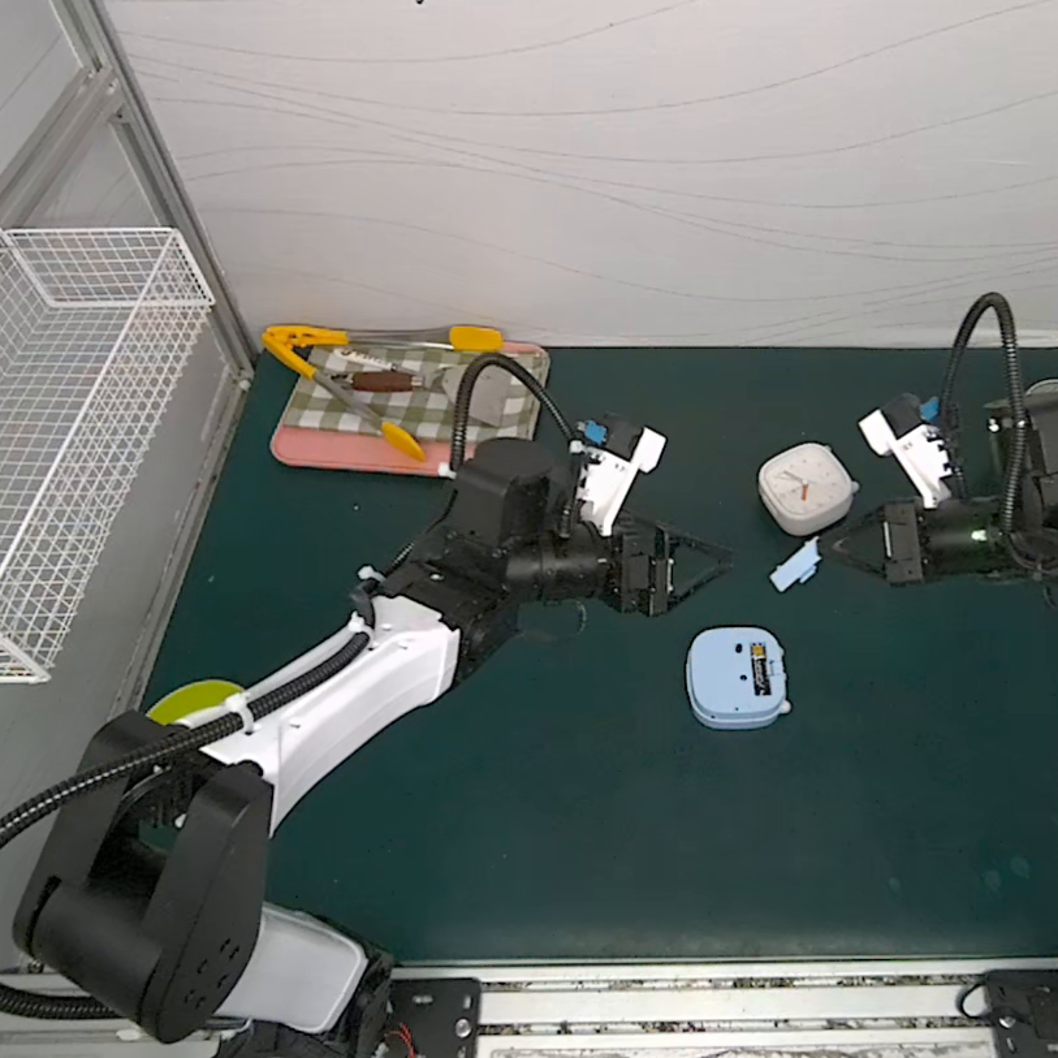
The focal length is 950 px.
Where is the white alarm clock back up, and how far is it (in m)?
(808, 486), 1.063 m
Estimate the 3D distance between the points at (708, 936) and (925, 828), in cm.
22.2
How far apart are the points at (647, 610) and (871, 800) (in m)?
0.335
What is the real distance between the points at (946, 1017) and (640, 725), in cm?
34.5
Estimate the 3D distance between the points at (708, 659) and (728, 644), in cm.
2.4
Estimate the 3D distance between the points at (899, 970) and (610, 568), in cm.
41.7
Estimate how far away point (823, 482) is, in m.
1.068
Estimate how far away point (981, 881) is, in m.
0.829
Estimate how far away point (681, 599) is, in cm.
72.7
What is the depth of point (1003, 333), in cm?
64.8
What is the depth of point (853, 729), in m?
0.917
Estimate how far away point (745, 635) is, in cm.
93.8
